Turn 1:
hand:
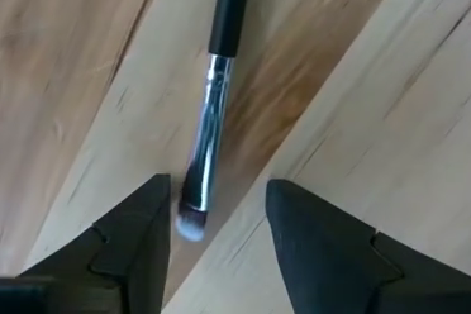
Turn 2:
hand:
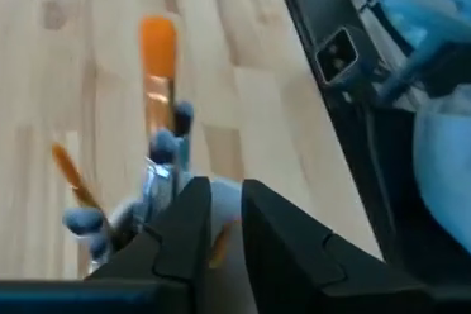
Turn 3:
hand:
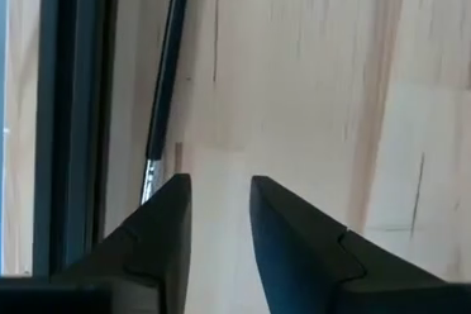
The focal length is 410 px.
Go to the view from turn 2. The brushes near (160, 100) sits 4.0 centimeters from the gripper's fingertips.
